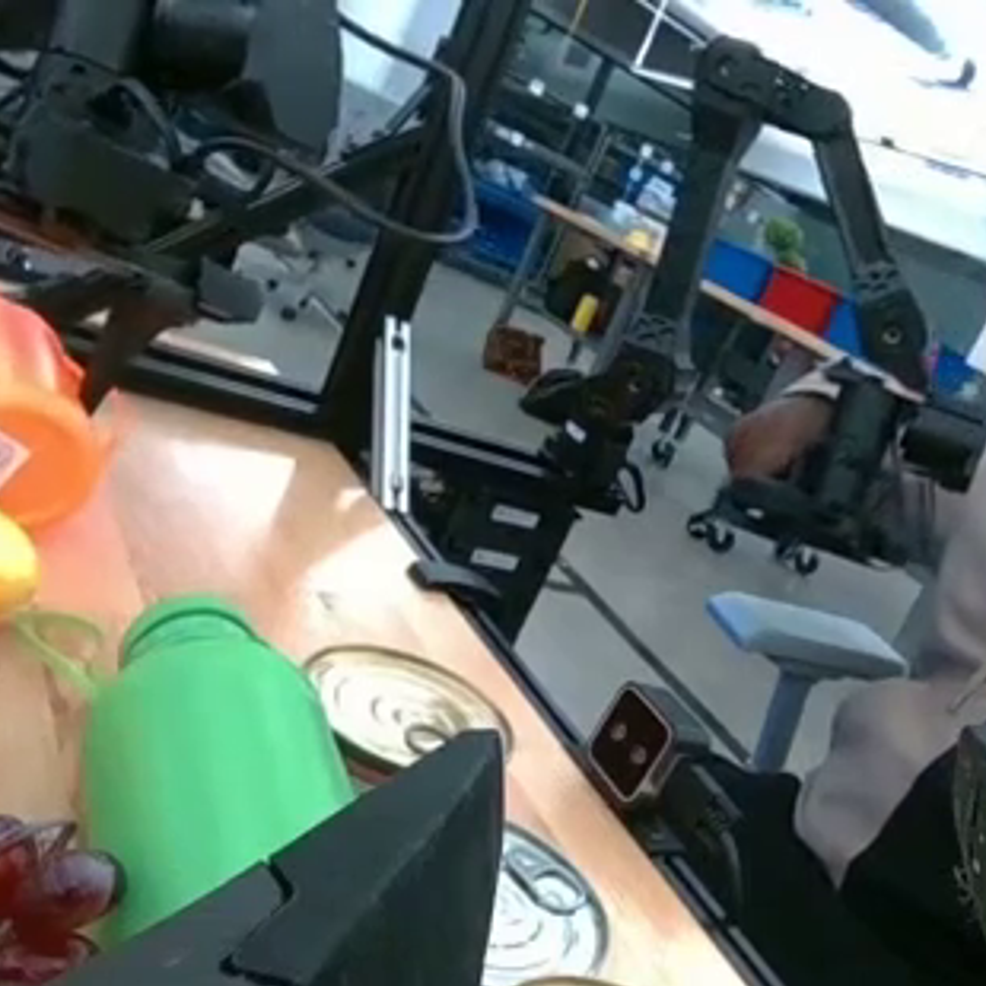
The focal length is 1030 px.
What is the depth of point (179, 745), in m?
0.279
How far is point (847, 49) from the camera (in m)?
4.631
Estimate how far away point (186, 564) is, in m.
0.508
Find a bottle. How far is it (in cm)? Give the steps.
Pixel: (214, 764)
Edges: (86, 806), (304, 675)
Size in the image = √((304 - 86)² + (806 - 675)²) = 254 px
Physical size ≈ 7.1 cm
Depth = focal length × physical size / size in the image = 1030 × 7.1 / 254 = 28.8 cm
